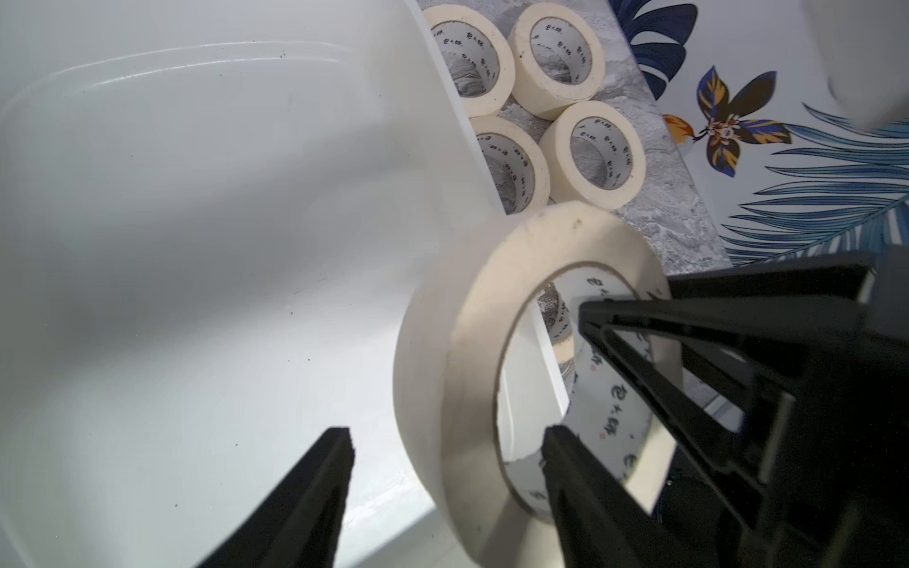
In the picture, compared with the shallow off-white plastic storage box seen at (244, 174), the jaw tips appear lower.
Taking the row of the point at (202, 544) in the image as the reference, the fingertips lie above it.
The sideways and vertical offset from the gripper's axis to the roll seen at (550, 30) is 0.120 meters to the right and 0.150 meters up.
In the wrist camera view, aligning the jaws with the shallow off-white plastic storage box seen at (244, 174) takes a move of 0.171 meters to the left and 0.032 meters up.
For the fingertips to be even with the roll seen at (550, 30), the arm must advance 0.381 meters.
